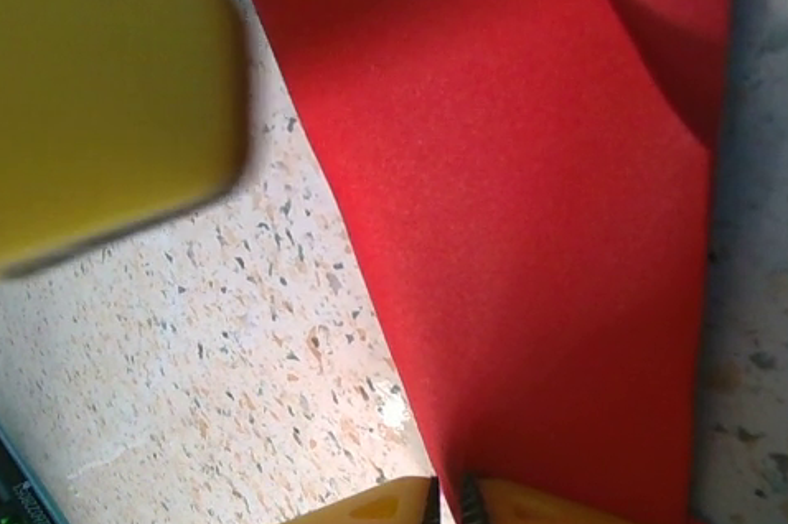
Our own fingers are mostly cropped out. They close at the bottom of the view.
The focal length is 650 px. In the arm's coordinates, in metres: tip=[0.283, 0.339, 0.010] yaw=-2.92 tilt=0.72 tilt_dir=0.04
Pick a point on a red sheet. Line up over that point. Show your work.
Red sheet: at (497, 38)
Going straight down, the gripper lands at: (463, 502)
Error right in the image ≈ 0.007 m
Error up in the image ≈ 0.064 m
Image right, in the arm's axes = (cos(yaw), sin(yaw)) = (cos(-2.92), sin(-2.92)) = (-0.976, -0.220)
Image up, in the arm's axes = (-sin(yaw), cos(yaw)) = (0.220, -0.976)
Move = error right · image right + error up · image up = 0.007 · (-0.976, -0.220) + 0.064 · (0.220, -0.976) = (0.007, -0.064) m
Goal = tip + move = (0.283, 0.339) + (0.007, -0.064) = (0.290, 0.275) m
Length of the move = √(0.007² + (-0.064)²) = 0.064 m
Lined up before moving (within 0.02 m)? 0.064 ≥ 0.02, so no
